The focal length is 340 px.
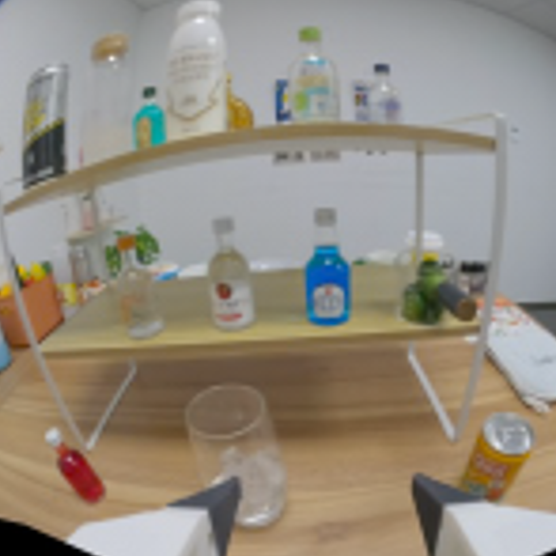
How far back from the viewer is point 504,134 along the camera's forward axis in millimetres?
200

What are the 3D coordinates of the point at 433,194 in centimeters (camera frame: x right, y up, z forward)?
(98.3, 57.3, 194.3)

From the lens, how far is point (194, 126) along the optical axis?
23.5cm

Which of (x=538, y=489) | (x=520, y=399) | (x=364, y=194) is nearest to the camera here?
(x=538, y=489)

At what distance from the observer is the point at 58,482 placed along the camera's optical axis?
11.33 inches

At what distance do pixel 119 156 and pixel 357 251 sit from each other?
77.76 inches

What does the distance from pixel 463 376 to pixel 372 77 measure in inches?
77.00

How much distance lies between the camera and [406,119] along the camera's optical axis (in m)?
1.804

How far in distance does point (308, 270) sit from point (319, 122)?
12.4 centimetres

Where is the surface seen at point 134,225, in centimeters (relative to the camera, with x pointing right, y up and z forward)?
(-93.4, 36.4, 198.7)

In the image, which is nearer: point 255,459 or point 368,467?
point 255,459

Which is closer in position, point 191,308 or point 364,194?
point 191,308

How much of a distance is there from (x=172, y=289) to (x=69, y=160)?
1.384 m

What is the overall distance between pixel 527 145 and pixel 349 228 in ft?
5.000

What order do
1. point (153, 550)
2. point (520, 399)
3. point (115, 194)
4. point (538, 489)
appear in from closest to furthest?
point (153, 550)
point (538, 489)
point (520, 399)
point (115, 194)

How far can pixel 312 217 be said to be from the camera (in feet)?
6.711

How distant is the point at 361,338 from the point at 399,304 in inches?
2.07

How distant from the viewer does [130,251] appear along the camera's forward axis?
0.282 m

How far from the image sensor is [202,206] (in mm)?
2055

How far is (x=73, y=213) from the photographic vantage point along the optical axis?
52.81 inches

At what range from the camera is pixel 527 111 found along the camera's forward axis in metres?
1.651

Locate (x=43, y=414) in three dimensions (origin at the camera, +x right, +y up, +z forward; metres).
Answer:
(-0.413, -0.208, 0.419)

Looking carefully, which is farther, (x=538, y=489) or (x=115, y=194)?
(x=115, y=194)
